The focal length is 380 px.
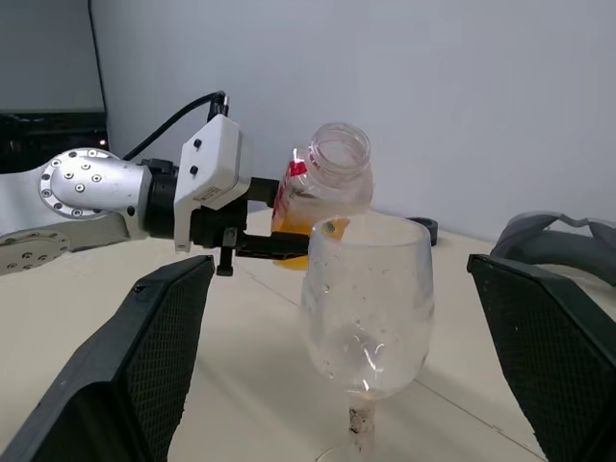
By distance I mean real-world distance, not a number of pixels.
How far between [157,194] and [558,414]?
0.24 metres

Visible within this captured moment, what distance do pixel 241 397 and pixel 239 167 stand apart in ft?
0.64

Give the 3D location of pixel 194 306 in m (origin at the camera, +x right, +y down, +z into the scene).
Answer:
(-0.026, 0.017, 0.085)

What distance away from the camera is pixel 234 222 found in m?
0.25

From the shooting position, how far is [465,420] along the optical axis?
0.927 feet

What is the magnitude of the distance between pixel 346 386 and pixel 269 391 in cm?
14.4

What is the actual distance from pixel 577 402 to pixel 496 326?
0.03m

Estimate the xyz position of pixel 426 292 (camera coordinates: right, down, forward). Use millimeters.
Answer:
(61, 31, 191)

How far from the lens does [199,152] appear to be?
21.9cm

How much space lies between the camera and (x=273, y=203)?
0.28 m

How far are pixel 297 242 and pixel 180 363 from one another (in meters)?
0.20

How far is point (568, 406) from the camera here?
6.6 centimetres

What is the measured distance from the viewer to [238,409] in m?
0.29

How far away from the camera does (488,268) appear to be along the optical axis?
0.09m

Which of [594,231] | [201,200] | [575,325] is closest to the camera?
[575,325]

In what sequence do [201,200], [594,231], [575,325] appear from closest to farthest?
[575,325], [201,200], [594,231]

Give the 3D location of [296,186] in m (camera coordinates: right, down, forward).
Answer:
(-0.006, -0.028, 0.233)

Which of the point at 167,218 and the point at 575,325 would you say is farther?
the point at 167,218

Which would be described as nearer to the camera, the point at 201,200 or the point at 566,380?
the point at 566,380

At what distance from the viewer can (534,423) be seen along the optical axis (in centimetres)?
7.5

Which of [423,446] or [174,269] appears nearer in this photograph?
[174,269]

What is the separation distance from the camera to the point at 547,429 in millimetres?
71

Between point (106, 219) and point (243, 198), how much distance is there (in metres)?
0.09
